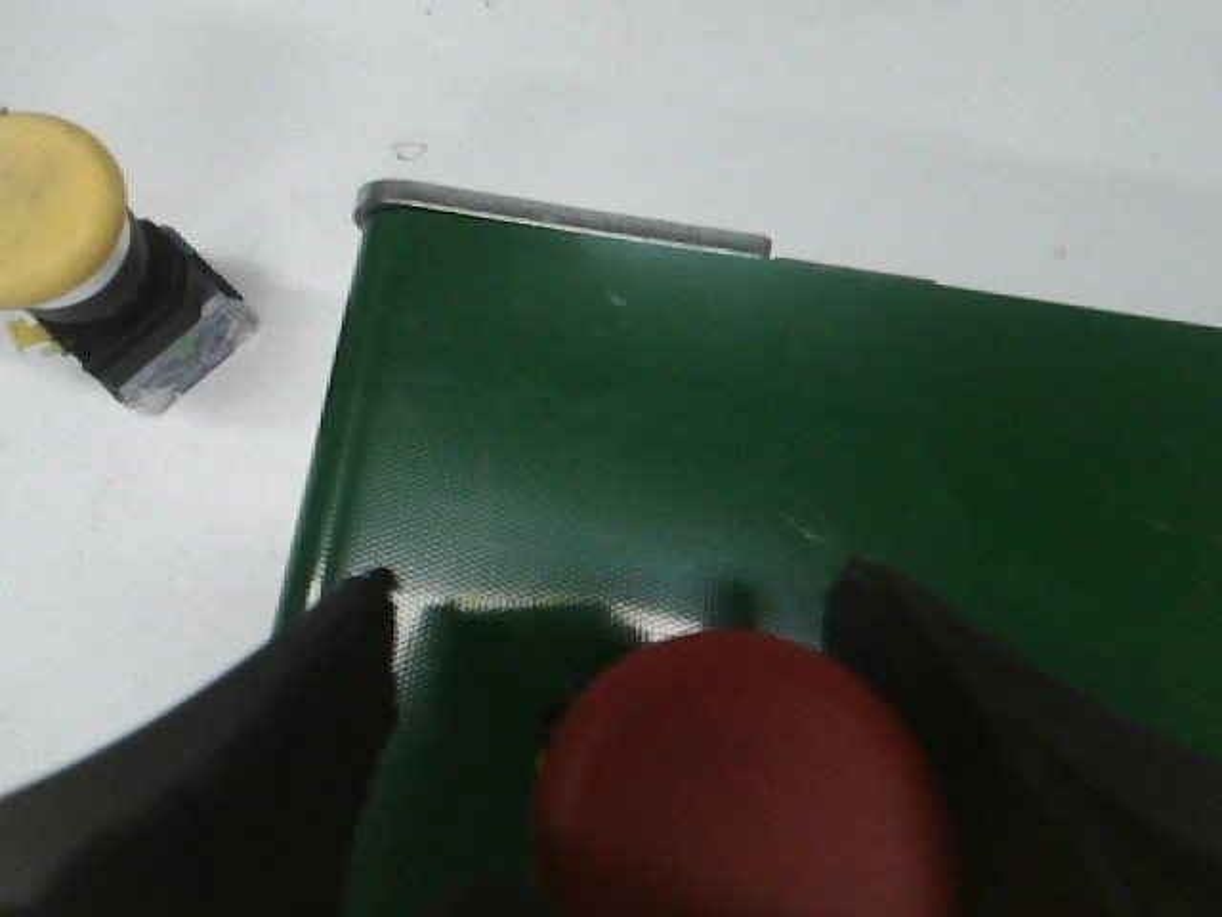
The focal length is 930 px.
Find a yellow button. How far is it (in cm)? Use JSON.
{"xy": [62, 180], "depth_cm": 17.1}
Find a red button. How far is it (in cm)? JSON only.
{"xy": [732, 774], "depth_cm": 8.9}
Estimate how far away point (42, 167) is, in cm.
17.2
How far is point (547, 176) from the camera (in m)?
0.259
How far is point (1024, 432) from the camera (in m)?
0.174
